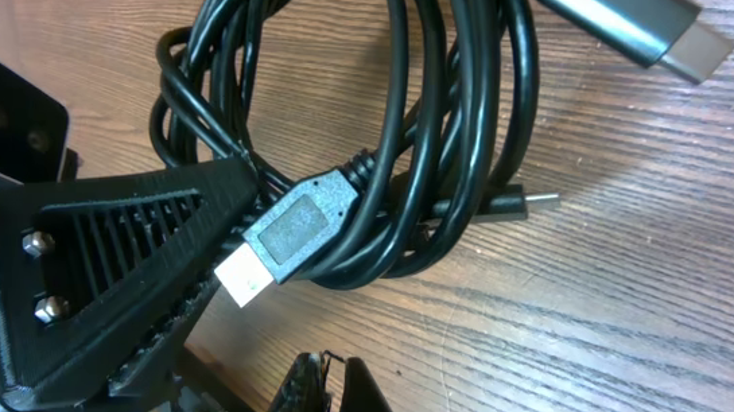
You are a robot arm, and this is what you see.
Trimming the picture strip by strip from its bottom, does the plug at <629, 10> survive longer than the small connector at <291, 233>?
yes
An arrow drawn on the photo from the plug at <629, 10> to the small connector at <291, 233> points which way horizontally, right or left?
left
Which way does the small connector at <291, 233> slide in the picture if it's pulled away from the plug at <629, 10>, right or left?
left
